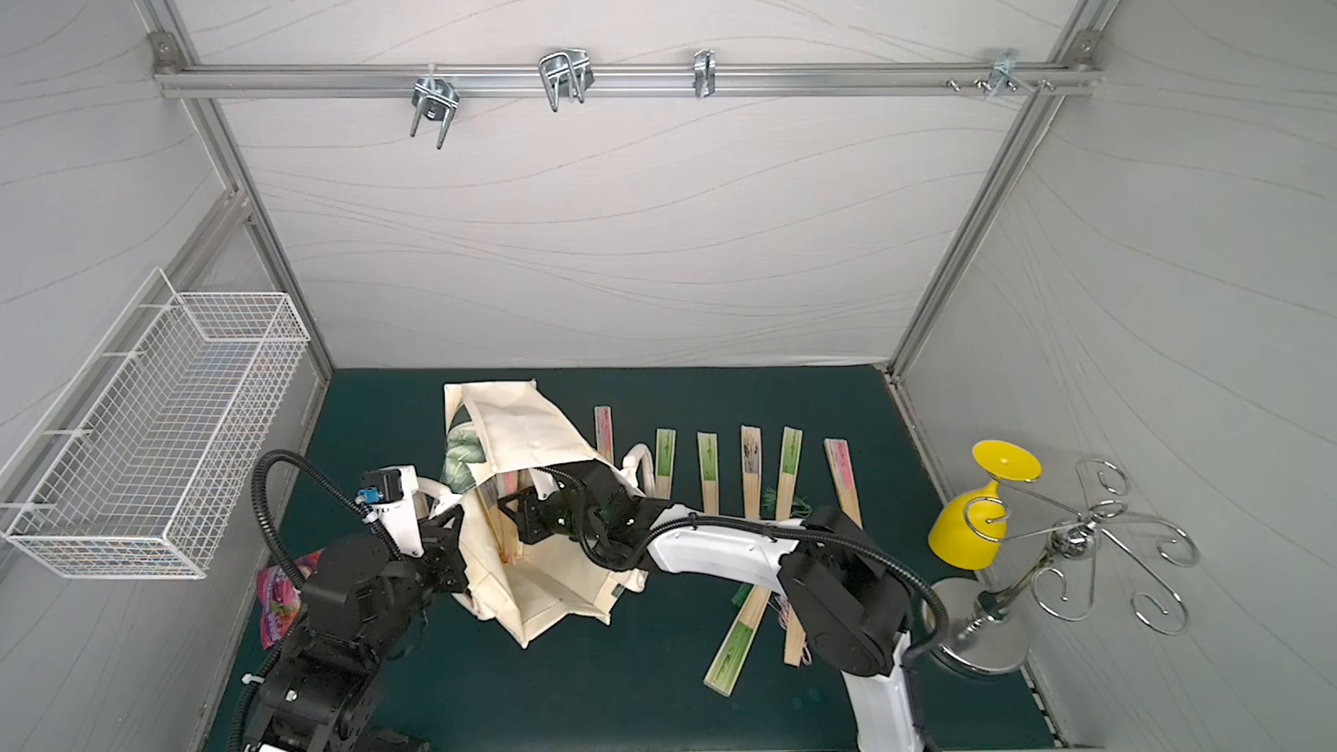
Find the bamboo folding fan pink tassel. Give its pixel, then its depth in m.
(749, 438), 1.125 m
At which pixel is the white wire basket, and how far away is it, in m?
(151, 463), 0.700 m
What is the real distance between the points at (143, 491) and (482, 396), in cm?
41.0
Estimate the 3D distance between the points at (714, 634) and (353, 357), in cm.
88.6
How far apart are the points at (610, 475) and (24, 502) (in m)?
0.58
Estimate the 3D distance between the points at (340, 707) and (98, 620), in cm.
42.0
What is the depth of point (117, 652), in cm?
71.0
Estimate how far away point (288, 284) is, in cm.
107.5
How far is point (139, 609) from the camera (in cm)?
73.9
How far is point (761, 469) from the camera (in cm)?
108.0
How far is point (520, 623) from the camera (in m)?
0.70
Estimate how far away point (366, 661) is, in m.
0.51
